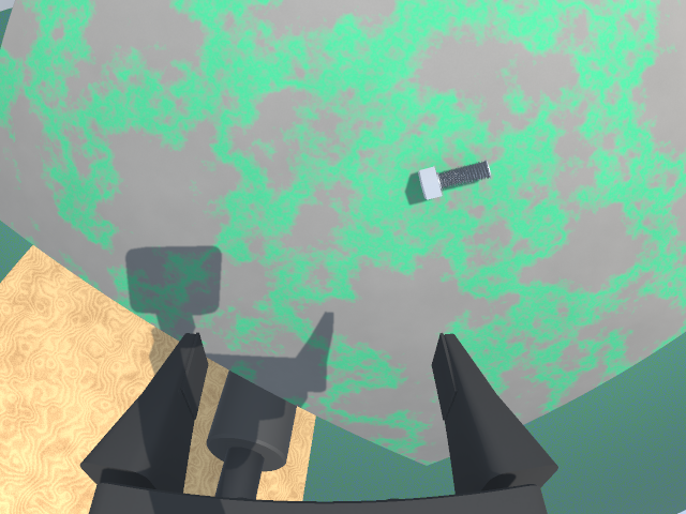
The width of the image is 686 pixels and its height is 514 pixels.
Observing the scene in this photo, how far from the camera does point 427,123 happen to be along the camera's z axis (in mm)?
206

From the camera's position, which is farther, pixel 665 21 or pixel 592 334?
pixel 592 334

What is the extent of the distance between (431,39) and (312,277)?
163 millimetres

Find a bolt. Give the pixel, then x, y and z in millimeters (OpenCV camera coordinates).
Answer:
(451, 177), at (56, -40, 212)

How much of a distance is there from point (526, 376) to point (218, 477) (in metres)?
0.439

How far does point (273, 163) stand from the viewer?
22.7 centimetres

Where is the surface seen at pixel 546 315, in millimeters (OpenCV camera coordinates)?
(145, 41, 281)

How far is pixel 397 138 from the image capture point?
0.213m

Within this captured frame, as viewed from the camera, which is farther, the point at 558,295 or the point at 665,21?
the point at 558,295

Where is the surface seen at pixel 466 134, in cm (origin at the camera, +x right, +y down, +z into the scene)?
(6.3, -6.2, 20.7)

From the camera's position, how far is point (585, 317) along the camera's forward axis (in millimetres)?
280

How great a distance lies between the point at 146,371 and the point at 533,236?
53.4cm

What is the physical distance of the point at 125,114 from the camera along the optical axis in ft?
0.696

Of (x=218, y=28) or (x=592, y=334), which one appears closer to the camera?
(x=218, y=28)

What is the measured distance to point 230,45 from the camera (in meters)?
0.187

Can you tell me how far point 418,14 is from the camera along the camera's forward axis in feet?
0.564

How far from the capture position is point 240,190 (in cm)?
23.9

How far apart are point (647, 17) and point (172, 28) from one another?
23.9cm
